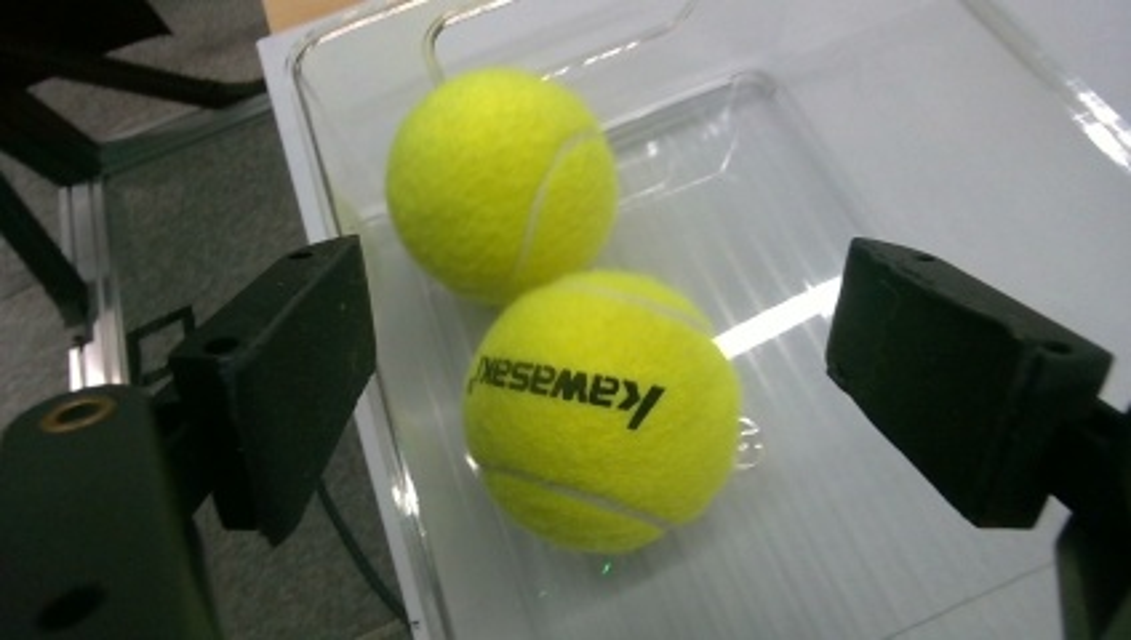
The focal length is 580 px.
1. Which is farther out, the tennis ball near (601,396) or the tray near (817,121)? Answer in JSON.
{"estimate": "tray"}
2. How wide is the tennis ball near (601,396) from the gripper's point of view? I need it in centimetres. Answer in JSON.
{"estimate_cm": 6.1}
